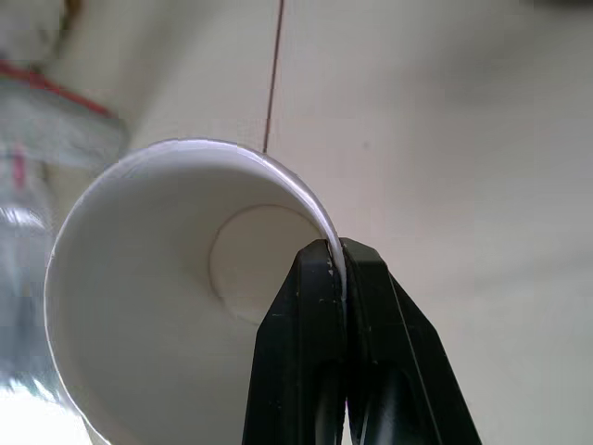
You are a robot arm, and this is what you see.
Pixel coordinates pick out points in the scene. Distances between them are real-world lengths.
distance from the spot at pixel <15, 242> to the spot at pixel <359, 84> is roughly 0.239m
distance from the spot at pixel <283, 16> to the spot at pixel <345, 139> is roughly 0.093m
distance from the spot at pixel <369, 150> to the spot at pixel <208, 270> is roughly 0.107m
From the look of it, the spot at pixel <208, 270> is 0.154m from the camera.
Subtracting the depth of the spot at pixel <345, 139> from that of the spot at pixel <42, 16> gives 0.041m.
